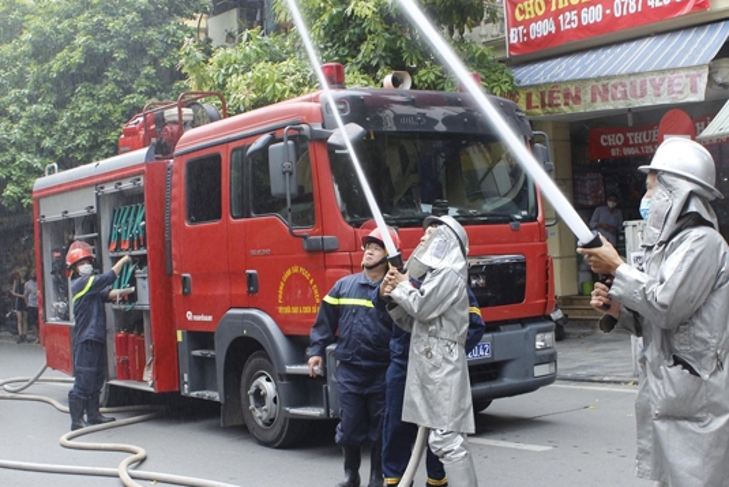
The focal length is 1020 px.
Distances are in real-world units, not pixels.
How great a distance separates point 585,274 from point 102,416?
9.79 meters

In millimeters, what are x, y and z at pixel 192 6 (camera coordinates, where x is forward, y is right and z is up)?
(21674, -3639, 5027)

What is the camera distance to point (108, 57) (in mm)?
20758

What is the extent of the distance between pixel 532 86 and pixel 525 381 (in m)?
8.32

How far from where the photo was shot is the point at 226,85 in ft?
48.7

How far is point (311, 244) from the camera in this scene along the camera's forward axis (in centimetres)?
763

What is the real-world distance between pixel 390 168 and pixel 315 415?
1.95 metres

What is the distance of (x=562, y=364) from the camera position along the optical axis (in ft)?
43.7

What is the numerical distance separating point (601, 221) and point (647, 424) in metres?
13.1

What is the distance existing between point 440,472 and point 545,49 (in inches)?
431

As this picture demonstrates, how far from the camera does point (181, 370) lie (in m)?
9.48

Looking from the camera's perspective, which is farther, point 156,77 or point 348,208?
point 156,77

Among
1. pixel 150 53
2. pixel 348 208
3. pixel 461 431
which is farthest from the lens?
pixel 150 53

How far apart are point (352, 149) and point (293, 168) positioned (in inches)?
19.9

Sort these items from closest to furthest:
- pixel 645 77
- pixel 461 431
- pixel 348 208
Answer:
1. pixel 461 431
2. pixel 348 208
3. pixel 645 77

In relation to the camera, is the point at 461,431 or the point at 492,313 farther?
the point at 492,313

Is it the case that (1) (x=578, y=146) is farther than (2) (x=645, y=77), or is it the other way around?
(1) (x=578, y=146)

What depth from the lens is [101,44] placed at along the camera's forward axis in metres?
20.4

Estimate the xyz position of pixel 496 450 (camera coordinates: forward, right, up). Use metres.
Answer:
(7.93, 1.02, -1.60)

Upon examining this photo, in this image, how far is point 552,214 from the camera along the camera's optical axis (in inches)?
603

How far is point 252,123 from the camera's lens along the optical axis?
8.37 metres

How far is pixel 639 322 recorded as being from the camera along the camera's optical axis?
392cm

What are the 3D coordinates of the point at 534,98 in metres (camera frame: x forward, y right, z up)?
(15.67, 2.63, 2.23)
